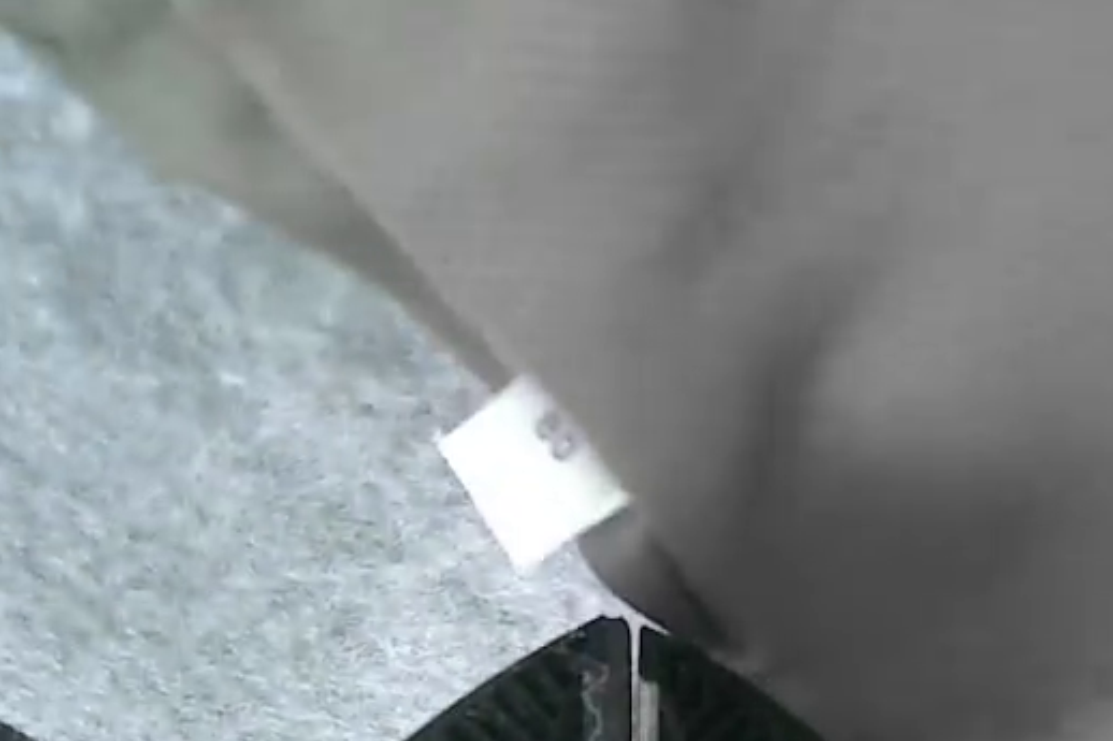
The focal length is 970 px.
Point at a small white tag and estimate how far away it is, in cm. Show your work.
Pixel: (540, 486)
Opposite edges: (482, 411), (575, 537)
Span in the image = sqrt((575 - 482)^2 + (537 - 411)^2) = 157 px
Physical span ≈ 2.4 cm
Depth = focal length * physical span / span in the image = 970 * 2.4 / 157 = 14.8 cm
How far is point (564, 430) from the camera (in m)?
0.14
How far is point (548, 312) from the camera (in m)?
0.13
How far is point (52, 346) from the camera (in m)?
0.14
